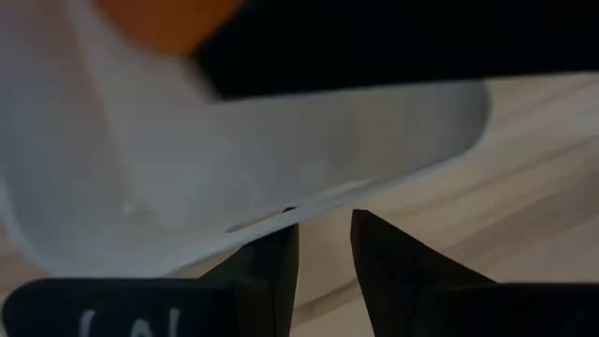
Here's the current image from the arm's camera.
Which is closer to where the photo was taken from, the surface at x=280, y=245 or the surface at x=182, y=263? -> surface at x=280, y=245
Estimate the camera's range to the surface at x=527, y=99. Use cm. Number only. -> 21.7
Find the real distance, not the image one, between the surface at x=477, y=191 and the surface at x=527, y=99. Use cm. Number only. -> 8.3
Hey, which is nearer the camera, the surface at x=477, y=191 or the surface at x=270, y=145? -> surface at x=270, y=145
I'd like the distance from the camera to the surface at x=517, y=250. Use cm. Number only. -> 19.8
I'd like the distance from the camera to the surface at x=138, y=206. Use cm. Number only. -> 14.9
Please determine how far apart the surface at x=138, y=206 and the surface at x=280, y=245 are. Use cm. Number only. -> 10.6
